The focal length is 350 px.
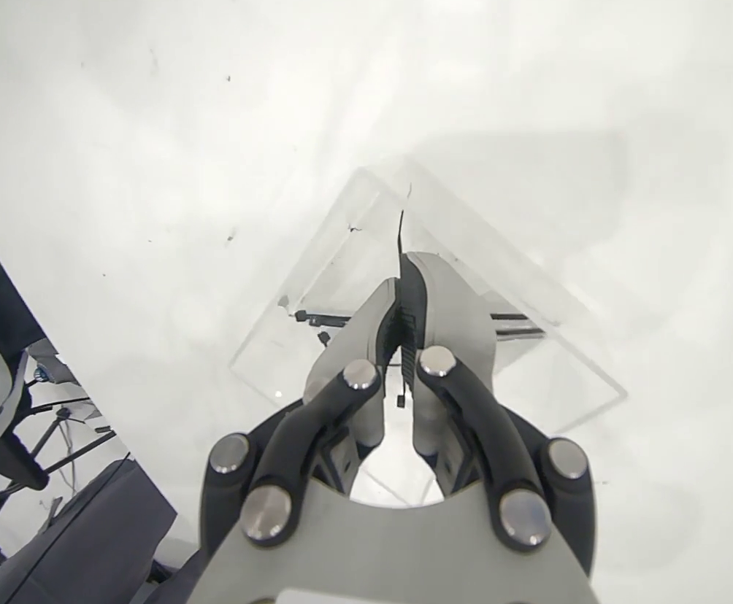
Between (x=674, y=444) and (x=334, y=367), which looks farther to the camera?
(x=674, y=444)

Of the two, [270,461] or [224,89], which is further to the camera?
[224,89]

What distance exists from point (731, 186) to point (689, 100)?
0.088 ft

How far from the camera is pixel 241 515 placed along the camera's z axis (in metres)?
0.06

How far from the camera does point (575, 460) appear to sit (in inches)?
2.69

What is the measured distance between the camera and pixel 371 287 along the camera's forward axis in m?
0.14

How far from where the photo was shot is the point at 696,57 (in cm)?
7.3

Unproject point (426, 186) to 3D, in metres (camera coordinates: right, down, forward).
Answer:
(0.021, -0.038, 0.111)

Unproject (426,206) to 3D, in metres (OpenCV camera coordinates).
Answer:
(0.021, -0.032, 0.114)

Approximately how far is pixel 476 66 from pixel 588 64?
29 millimetres

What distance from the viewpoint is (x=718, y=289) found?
9.6cm

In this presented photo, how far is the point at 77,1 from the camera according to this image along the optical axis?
0.12m

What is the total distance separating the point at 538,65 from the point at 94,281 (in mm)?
228

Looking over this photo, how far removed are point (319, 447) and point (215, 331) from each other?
0.12m

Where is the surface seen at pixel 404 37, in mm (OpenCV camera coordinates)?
(11, -76, 94)

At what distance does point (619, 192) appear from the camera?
0.09 meters

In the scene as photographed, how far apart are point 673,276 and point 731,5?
2.84 inches

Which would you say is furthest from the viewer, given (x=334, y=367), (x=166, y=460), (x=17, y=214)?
(x=166, y=460)

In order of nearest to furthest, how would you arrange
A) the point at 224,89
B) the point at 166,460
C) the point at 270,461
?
1. the point at 270,461
2. the point at 224,89
3. the point at 166,460

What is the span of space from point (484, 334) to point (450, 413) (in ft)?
0.09

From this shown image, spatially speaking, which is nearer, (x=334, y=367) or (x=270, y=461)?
(x=270, y=461)

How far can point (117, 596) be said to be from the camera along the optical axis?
0.60 meters

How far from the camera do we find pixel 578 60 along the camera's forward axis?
8.3 cm
